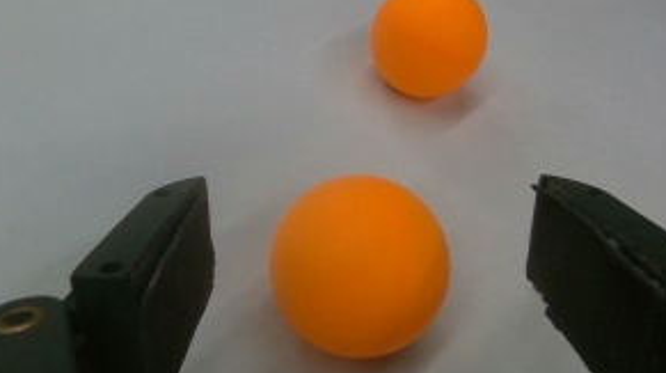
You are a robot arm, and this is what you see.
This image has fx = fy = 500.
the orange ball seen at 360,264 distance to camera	9.5 centimeters
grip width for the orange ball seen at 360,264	3.6 centimeters
